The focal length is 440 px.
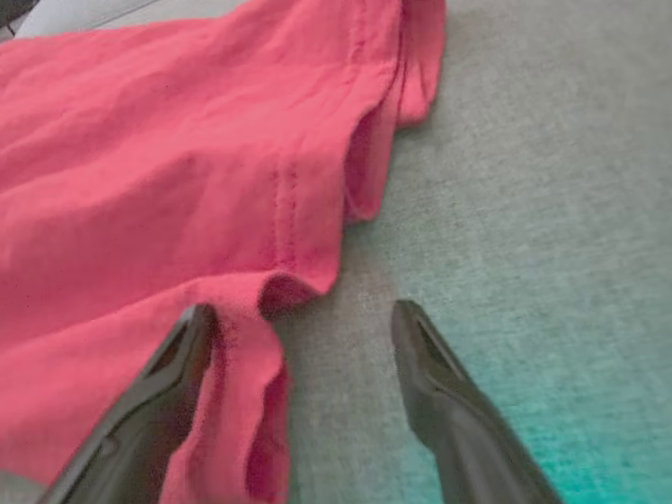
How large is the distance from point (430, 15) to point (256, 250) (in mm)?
109

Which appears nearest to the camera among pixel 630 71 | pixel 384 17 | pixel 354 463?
pixel 354 463

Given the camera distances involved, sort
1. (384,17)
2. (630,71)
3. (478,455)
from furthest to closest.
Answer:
(384,17)
(630,71)
(478,455)

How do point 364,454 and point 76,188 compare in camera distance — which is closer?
point 364,454

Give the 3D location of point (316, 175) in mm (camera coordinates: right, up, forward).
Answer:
(-5, 20, 121)

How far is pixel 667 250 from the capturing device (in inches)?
4.05

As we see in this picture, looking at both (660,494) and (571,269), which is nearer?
(660,494)

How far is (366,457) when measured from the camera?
0.298 ft

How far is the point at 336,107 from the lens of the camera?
14.3cm

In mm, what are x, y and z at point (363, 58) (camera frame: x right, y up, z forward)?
(9, 67, 159)

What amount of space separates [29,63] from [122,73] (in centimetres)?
8.4

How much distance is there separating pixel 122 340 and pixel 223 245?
38mm

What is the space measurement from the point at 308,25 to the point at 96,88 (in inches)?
3.60

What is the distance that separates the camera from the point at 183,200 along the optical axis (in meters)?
0.128

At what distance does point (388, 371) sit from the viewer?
9.9 cm

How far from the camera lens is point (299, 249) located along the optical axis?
120 mm

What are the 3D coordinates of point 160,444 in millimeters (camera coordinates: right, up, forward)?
(-31, -34, 74)

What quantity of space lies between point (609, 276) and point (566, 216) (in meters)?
0.018

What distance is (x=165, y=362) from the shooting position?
87 millimetres

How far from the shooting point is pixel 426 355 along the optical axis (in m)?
0.087

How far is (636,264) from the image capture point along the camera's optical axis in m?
0.102

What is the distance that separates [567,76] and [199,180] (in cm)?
11.4

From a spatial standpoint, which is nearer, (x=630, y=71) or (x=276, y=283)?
(x=276, y=283)
